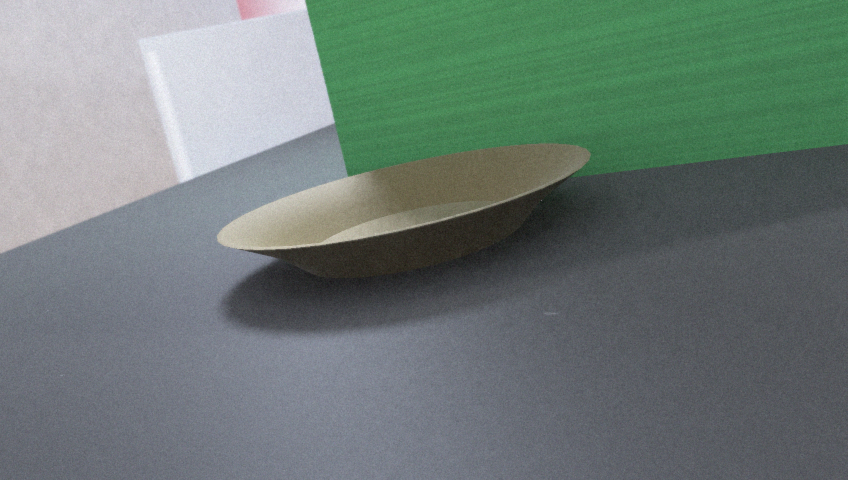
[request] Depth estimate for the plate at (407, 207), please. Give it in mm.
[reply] 357
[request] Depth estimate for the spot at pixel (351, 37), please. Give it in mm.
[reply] 397
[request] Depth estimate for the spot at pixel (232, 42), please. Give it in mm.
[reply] 1731
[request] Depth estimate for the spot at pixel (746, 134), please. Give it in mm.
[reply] 328
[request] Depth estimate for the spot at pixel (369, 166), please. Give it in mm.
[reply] 416
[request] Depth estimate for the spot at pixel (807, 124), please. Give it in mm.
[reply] 317
